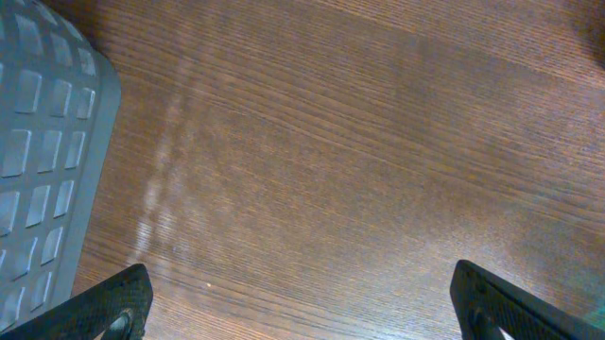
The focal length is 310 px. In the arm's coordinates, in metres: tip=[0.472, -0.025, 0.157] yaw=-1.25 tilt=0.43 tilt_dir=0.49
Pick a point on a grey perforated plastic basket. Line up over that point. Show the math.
Grey perforated plastic basket: pixel (60, 83)
Going straight down, the gripper lands at: (316, 203)
Offset right in the picture ~ -0.153 m
Offset up in the picture ~ 0.082 m
Picture right, in the arm's axes = (cos(yaw), sin(yaw)) = (cos(-1.25), sin(-1.25)) = (0.315, -0.949)
Picture up, in the arm's axes = (-sin(yaw), cos(yaw)) = (0.949, 0.315)
Move = offset right * picture right + offset up * picture up = -0.153 * (0.315, -0.949) + 0.082 * (0.949, 0.315) = (0.030, 0.171) m
New position = tip + move = (0.472, -0.025) + (0.030, 0.171) = (0.502, 0.146) m
Length of the move = sqrt(0.030**2 + 0.171**2) = 0.174 m
Lined up before the move (within 0.02 m)? 0.174 >= 0.02, so no
